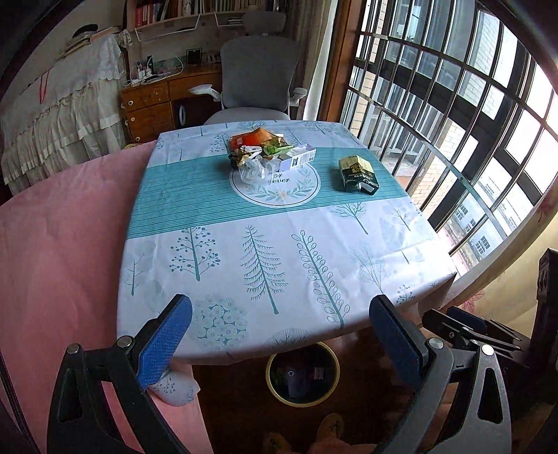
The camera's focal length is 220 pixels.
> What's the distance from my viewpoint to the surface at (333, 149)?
~0.575 m
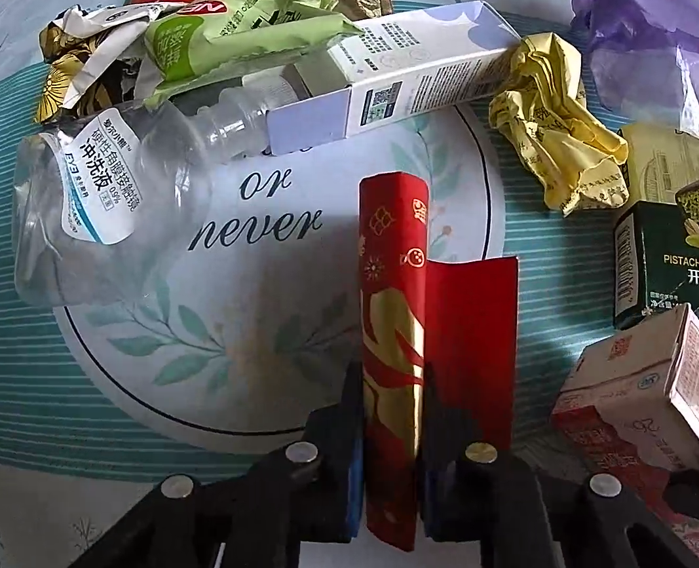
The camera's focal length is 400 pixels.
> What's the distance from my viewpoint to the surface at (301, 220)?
~0.150 m
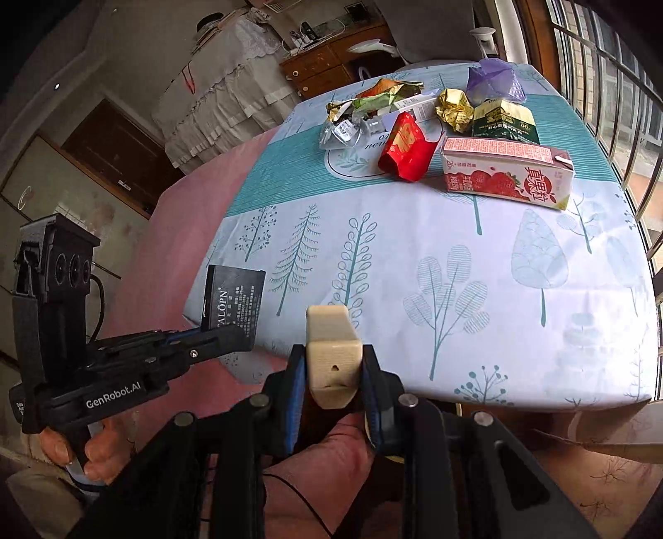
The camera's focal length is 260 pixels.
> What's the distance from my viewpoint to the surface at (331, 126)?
~0.320 m
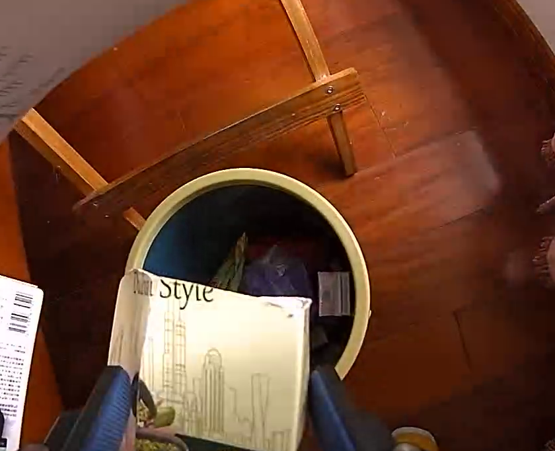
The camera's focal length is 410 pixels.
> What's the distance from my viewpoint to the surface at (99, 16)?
~0.095 m
